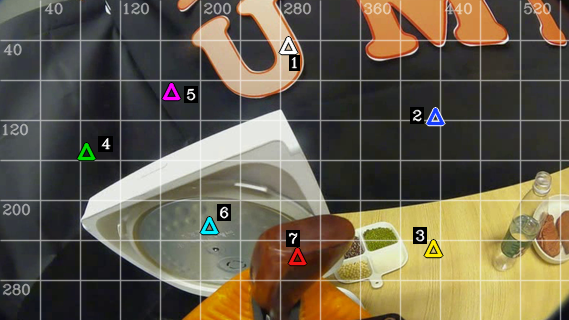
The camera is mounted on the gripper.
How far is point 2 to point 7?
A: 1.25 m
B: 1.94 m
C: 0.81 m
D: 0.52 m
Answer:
D
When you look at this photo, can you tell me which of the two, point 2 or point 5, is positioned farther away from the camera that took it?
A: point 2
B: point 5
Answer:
B
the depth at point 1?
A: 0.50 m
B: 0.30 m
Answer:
A
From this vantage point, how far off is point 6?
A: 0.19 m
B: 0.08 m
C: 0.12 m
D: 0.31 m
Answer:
A
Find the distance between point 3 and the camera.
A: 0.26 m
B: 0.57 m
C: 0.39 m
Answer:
C
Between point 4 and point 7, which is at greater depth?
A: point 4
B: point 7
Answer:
A
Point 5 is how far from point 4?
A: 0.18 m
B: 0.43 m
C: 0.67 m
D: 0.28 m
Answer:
B
